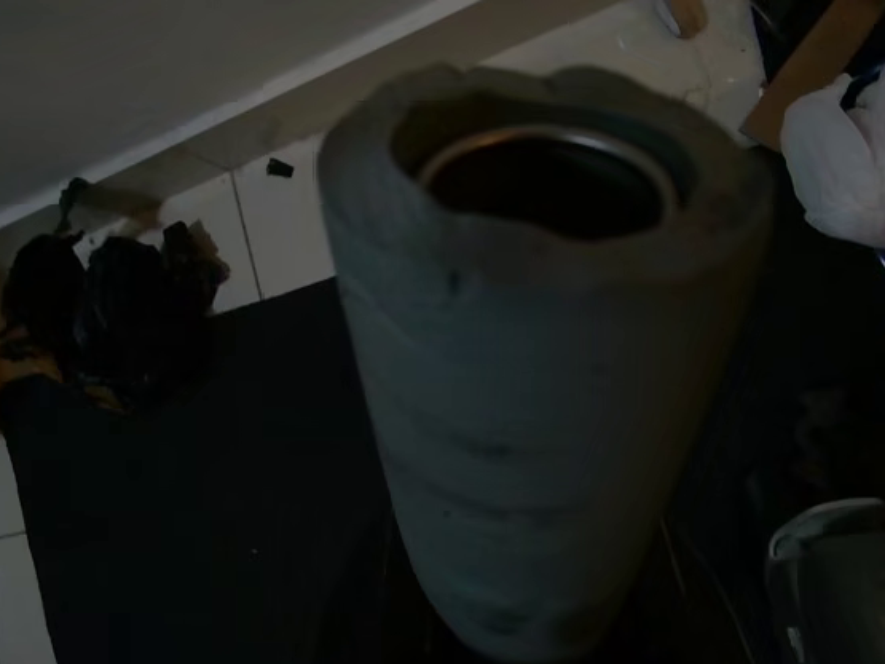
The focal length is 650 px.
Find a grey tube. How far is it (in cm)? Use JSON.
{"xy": [542, 335], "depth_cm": 4.3}
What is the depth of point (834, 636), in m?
0.231
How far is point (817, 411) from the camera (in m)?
0.579
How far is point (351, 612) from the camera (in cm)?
6.4
